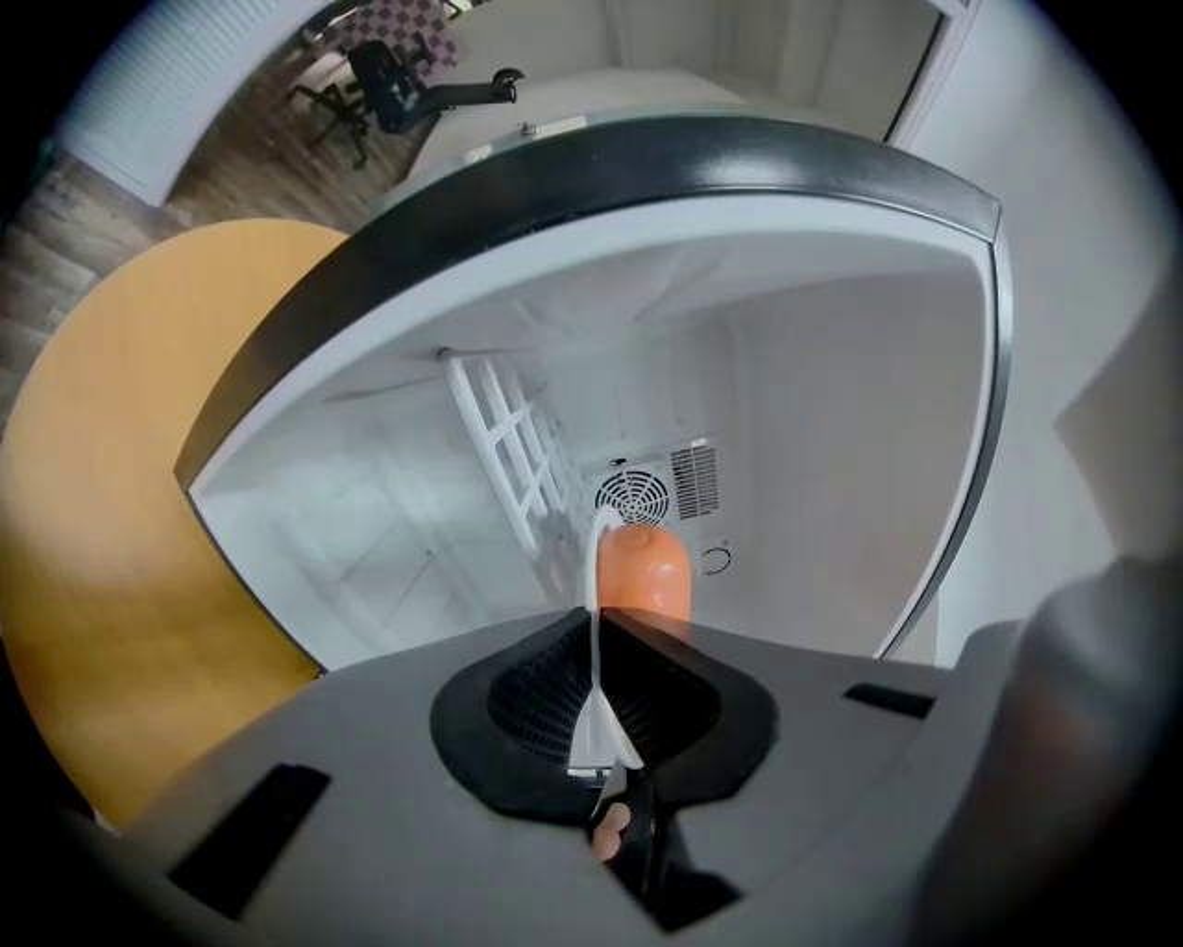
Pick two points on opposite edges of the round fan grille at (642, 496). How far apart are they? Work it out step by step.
Physical size ≈ 7.7 cm
Opposite edges: (598, 493), (668, 499)
Size in the image = √((668 - 598)² + (499 - 493)²) = 70 px
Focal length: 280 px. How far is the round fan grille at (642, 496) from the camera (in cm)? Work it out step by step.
Depth = focal length · physical size / size in the image = 280 · 7.7 / 70 = 30.8 cm
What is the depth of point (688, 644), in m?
0.074
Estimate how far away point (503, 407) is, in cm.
12.4
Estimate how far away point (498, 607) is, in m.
0.382
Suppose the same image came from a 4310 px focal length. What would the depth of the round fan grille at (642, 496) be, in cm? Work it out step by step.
Depth = focal length · physical size / size in the image = 4310 · 7.7 / 70 = 474.1 cm
